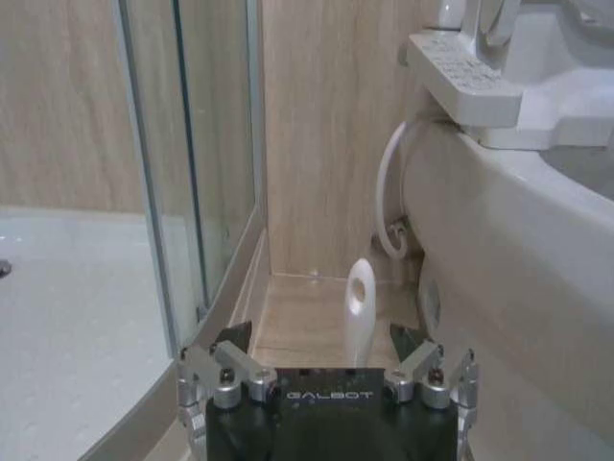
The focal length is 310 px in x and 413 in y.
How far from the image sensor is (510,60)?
450 mm

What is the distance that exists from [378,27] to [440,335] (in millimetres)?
555

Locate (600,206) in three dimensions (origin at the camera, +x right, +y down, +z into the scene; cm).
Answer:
(27.5, -1.8, 29.2)

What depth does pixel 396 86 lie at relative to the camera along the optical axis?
76.4 cm

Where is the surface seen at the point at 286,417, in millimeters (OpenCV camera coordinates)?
(-9, 50, 113)

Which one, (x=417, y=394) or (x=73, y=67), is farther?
(x=73, y=67)

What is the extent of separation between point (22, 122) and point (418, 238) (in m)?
1.091

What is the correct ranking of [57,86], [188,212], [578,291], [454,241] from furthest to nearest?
[57,86]
[454,241]
[188,212]
[578,291]

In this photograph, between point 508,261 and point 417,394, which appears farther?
point 508,261

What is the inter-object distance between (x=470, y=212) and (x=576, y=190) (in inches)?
5.11

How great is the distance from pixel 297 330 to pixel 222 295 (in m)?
0.234

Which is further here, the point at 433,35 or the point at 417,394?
the point at 433,35

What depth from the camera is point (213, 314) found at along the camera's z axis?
0.515 meters

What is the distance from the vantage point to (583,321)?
30.5 centimetres

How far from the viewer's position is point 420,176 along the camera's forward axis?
590mm

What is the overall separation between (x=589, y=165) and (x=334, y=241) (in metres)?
0.557

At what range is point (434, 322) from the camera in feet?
2.437

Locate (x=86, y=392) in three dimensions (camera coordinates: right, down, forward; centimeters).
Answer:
(-40.6, 21.8, 56.3)

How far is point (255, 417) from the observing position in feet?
0.376

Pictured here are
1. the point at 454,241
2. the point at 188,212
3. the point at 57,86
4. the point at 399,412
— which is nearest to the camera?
the point at 399,412

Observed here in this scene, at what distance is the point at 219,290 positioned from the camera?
0.549 meters

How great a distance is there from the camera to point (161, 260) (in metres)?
0.388

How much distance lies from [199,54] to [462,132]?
0.412 m
